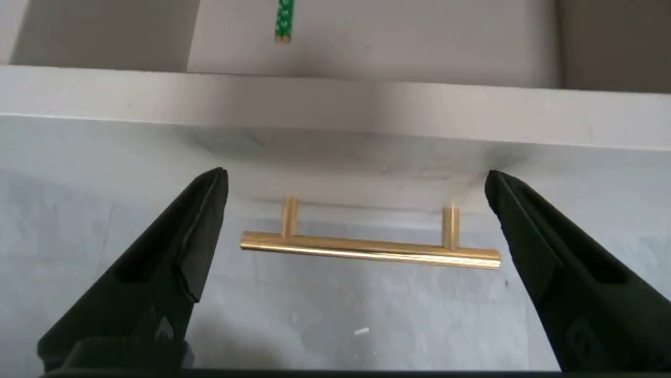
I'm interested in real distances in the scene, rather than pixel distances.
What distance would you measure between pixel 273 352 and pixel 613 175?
0.764 ft

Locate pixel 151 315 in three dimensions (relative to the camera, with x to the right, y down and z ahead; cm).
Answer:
(-4.0, 2.8, 7.4)

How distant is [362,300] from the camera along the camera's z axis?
0.255 metres

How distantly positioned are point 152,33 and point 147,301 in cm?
21.5

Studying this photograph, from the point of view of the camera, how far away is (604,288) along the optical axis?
0.077m

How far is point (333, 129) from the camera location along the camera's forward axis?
0.110 m

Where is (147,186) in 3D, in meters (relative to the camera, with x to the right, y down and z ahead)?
(-0.101, -0.001, 0.186)

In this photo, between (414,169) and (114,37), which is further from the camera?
(114,37)

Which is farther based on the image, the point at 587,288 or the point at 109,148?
the point at 109,148

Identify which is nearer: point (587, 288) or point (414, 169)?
point (587, 288)

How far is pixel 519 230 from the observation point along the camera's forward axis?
0.105 m

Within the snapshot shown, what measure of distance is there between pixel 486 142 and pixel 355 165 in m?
0.049

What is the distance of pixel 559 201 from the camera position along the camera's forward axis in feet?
0.515

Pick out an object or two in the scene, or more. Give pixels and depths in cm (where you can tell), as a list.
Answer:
- handle (369, 249)
- chopsticks (283, 19): 29.1 cm

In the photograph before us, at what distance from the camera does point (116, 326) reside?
0.223ft

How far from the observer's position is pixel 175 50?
0.254 metres

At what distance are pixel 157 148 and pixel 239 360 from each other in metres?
0.201

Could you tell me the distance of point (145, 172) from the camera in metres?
0.164
